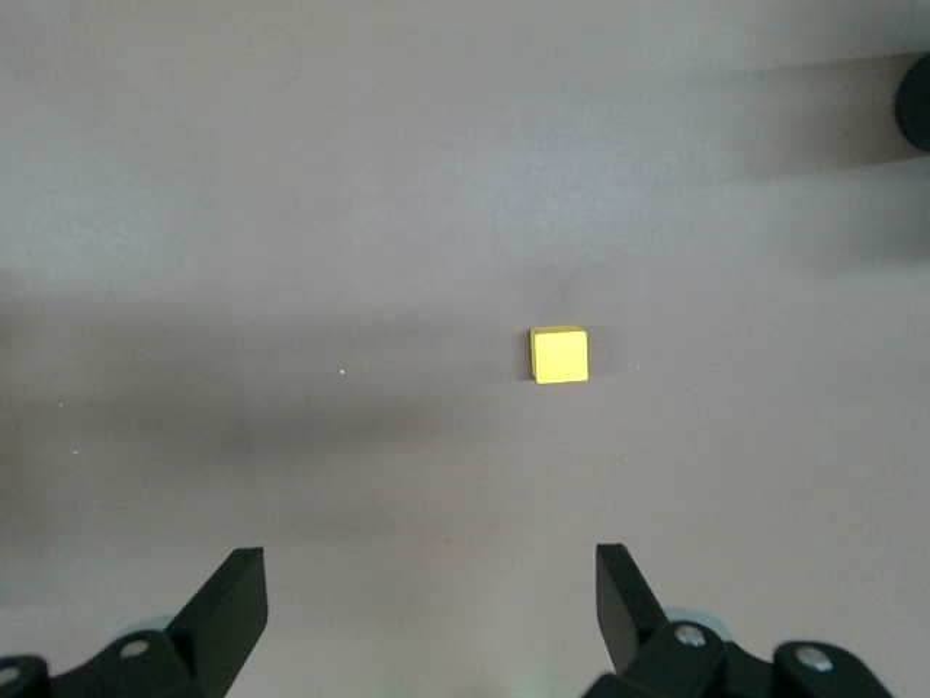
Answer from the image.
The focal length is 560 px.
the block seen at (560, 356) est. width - 5.6 centimeters
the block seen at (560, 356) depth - 54.4 centimeters
